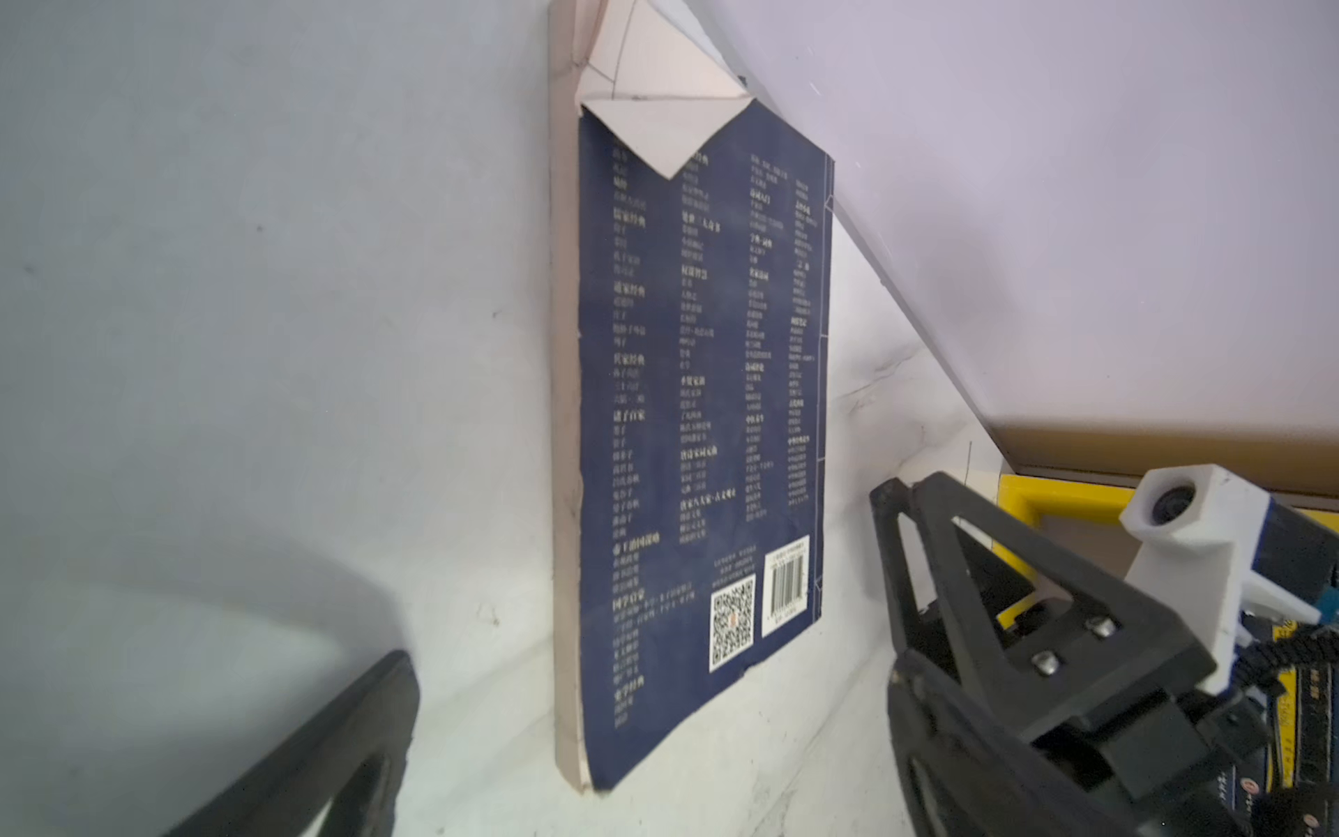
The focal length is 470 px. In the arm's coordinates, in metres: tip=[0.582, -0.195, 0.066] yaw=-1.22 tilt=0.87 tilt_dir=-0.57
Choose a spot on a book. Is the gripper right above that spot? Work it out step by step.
Book: pixel (690, 228)
Going straight down, the gripper lands at: (561, 630)
Error right in the picture ≈ 0.037 m
Error up in the picture ≈ 0.102 m
Picture right, in the arm's axes = (cos(yaw), sin(yaw)) = (cos(-1.22), sin(-1.22)) = (0.344, -0.939)
Picture up, in the arm's axes = (-sin(yaw), cos(yaw)) = (0.939, 0.344)
Move = error right * picture right + error up * picture up = 0.037 * (0.344, -0.939) + 0.102 * (0.939, 0.344) = (0.109, 0.000) m
Target = tip + move = (0.582, -0.195) + (0.109, 0.000) = (0.691, -0.195) m
Length of the move = sqrt(0.109^2 + 0.000^2) = 0.109 m
Lined up (within 0.02 m)? 0.109 >= 0.02, so no
